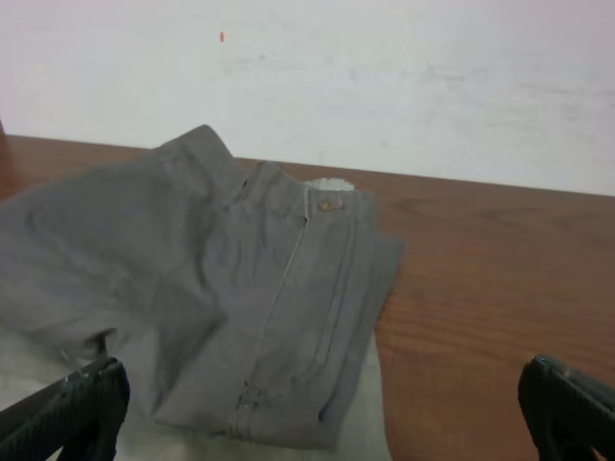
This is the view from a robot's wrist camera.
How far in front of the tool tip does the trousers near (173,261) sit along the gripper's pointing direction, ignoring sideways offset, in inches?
Something like 8.0 in.
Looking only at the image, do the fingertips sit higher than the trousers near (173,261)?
No.
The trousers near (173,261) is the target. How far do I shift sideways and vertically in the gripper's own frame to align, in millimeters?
You'd move 115 mm to the left and 87 mm down.
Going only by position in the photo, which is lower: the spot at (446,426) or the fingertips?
In the photo, the spot at (446,426) appears lower than the fingertips.
